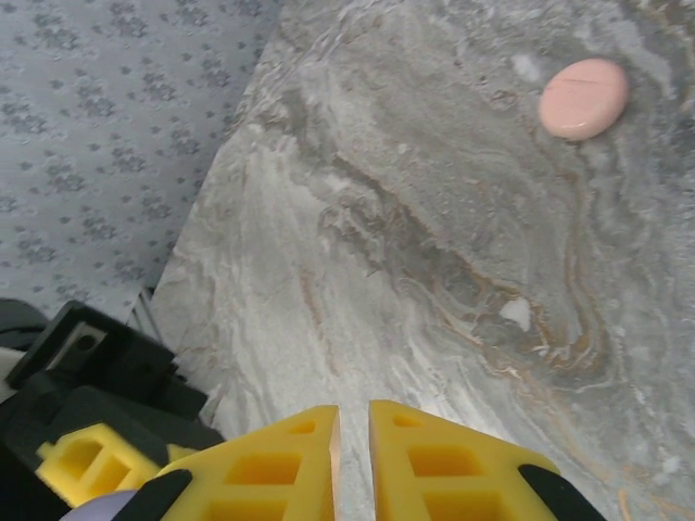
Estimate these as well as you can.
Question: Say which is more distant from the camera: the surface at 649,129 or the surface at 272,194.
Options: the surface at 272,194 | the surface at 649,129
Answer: the surface at 272,194

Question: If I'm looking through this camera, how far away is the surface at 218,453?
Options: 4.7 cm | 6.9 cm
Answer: 6.9 cm

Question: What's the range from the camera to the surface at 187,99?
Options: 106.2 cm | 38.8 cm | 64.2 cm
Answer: 64.2 cm

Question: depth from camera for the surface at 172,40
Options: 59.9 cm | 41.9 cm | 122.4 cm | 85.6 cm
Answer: 59.9 cm

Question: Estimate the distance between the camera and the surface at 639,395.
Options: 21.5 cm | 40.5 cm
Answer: 21.5 cm

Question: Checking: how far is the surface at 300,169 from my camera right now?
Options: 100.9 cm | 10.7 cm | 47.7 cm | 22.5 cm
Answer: 47.7 cm

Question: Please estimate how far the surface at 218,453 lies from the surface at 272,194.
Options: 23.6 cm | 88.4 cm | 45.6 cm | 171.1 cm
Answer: 45.6 cm

